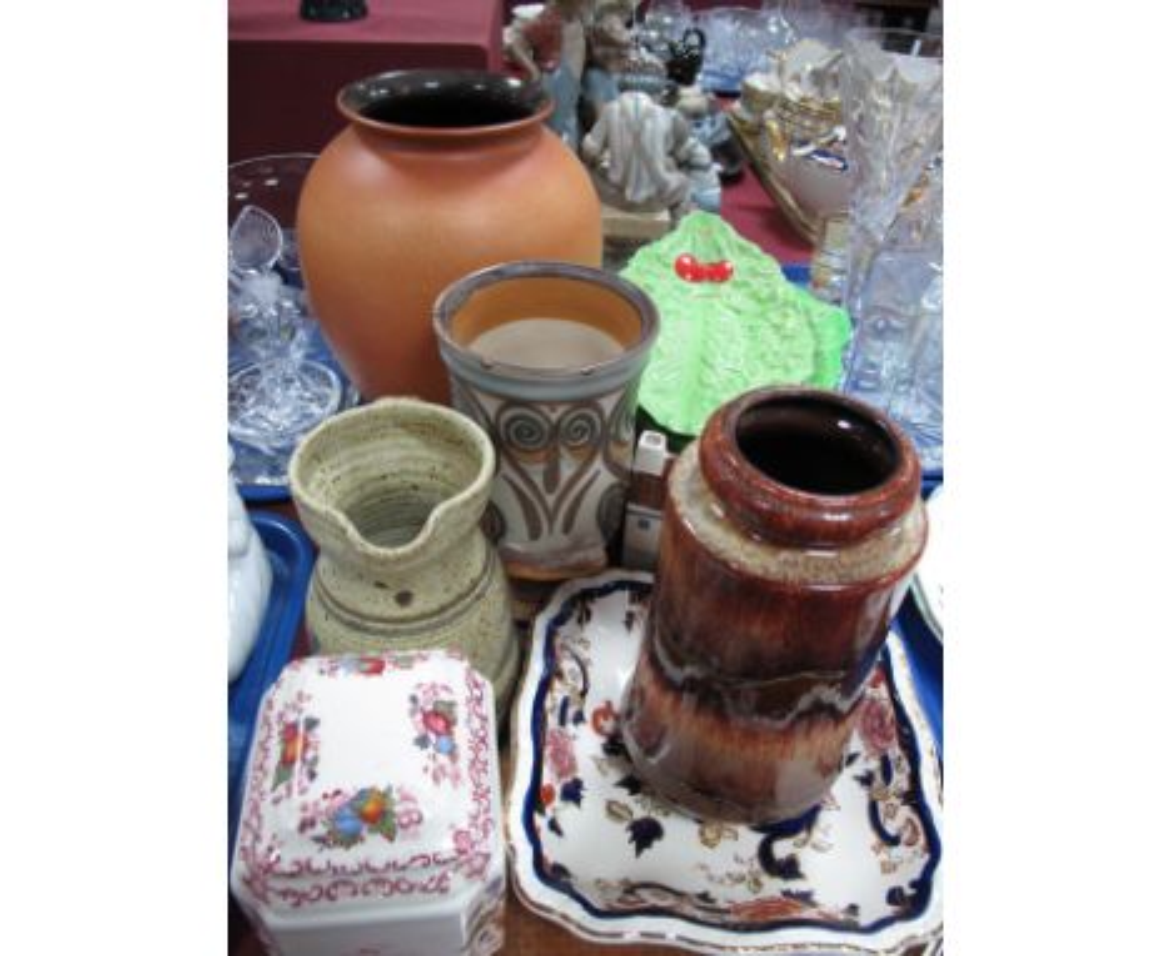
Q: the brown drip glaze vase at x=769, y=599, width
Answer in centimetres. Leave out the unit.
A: 10.4
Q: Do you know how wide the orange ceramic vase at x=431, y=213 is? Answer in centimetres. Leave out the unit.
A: 19.2
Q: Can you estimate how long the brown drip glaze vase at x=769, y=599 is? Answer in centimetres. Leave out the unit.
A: 19.5
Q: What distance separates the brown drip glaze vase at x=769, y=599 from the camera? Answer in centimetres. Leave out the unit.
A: 50.0
